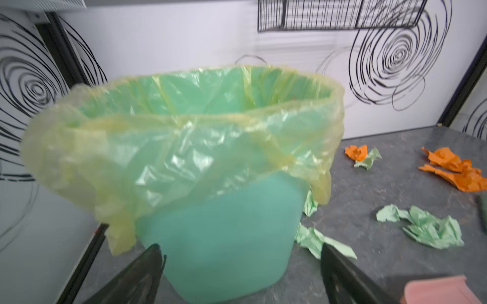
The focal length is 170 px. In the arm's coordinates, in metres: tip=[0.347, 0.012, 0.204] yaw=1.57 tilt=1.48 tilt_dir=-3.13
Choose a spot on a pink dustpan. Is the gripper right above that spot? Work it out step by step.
Pink dustpan: pixel (420, 291)
Going straight down, the gripper lands: below the picture
Error right in the picture ≈ 0.243 m
Error up in the picture ≈ 0.051 m
Picture right, in the arm's axes = (cos(yaw), sin(yaw)) = (cos(1.57), sin(1.57)) = (0.001, 1.000)
Picture up, in the arm's axes = (-sin(yaw), cos(yaw)) = (-1.000, 0.001)
Move = error right × picture right + error up × picture up = 0.243 × (0.001, 1.000) + 0.051 × (-1.000, 0.001) = (-0.051, 0.243) m
Target = tip + move = (0.347, 0.012) + (-0.051, 0.243) = (0.296, 0.255) m
Length of the move = √((-0.051)² + 0.243²) = 0.248 m
Lined up (within 0.02 m)? 0.248 ≥ 0.02, so no
